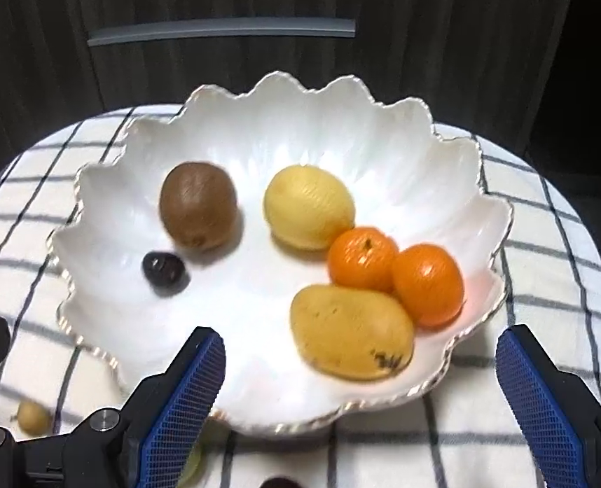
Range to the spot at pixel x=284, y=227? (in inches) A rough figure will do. ~11 inches
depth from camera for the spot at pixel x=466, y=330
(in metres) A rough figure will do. ~0.20 metres
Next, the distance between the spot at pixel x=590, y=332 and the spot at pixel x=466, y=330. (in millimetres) ~132 millimetres
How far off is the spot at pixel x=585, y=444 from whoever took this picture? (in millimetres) ~62 millimetres
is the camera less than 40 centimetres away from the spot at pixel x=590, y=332 yes
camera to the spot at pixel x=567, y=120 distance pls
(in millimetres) ~662 millimetres
